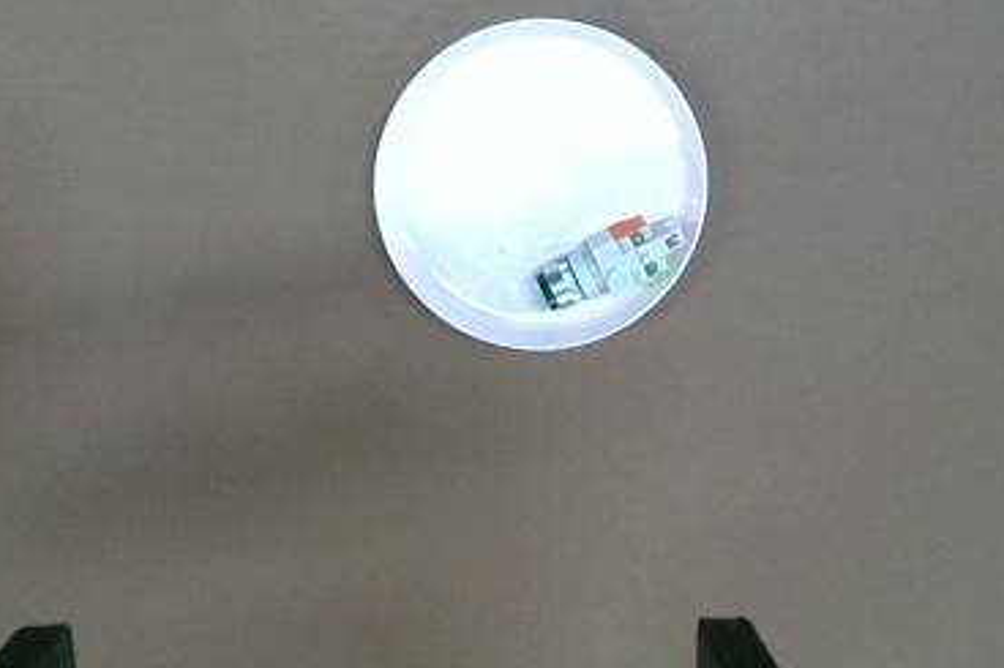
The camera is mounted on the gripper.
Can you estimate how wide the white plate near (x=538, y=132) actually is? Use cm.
18.4
